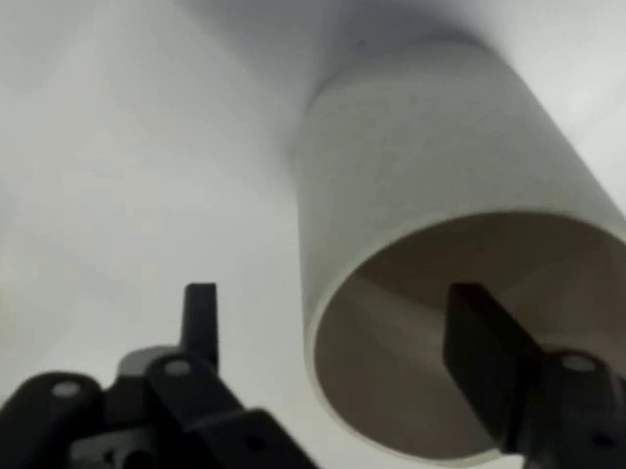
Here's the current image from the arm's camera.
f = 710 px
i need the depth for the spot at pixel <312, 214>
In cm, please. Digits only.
18.5
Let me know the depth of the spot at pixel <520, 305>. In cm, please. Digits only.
20.6
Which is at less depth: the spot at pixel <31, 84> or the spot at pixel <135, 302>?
spot at pixel <31, 84>
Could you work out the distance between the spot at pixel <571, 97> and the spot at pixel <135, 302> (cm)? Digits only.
17.4
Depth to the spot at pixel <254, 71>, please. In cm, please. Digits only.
22.8
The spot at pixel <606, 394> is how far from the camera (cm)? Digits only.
12.2
